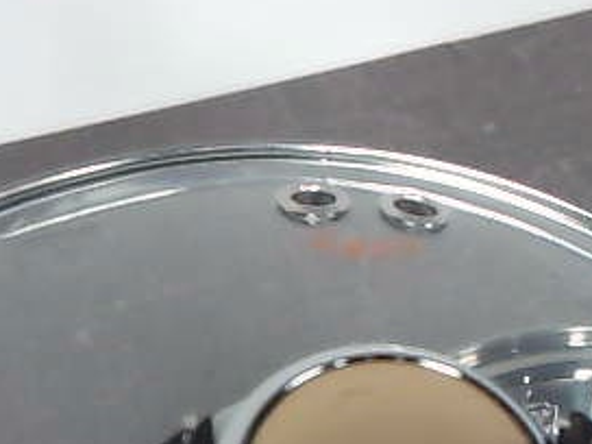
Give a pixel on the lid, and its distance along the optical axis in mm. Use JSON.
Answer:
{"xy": [66, 316], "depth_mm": 190}

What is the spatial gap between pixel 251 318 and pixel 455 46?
68.6 centimetres

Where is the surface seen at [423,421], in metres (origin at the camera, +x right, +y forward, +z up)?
(0.015, 0.118, -0.024)

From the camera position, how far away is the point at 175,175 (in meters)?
0.21

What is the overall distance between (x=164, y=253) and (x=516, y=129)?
0.58m

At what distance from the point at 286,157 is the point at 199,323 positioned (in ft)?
0.14

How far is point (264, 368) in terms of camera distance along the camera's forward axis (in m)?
0.18

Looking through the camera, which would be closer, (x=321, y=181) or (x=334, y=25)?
(x=321, y=181)

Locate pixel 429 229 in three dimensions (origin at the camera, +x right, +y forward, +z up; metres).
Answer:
(0.028, 0.204, -0.002)

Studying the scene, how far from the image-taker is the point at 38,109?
79.6 centimetres

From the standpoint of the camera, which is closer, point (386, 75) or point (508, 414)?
point (508, 414)

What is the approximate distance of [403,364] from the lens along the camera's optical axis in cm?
12.4

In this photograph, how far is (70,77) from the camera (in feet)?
2.58

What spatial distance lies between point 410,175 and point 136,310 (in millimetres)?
65

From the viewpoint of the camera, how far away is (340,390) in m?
0.12

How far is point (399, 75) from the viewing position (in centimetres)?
81.2

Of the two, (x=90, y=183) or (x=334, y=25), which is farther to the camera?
(x=334, y=25)

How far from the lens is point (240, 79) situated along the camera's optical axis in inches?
32.32
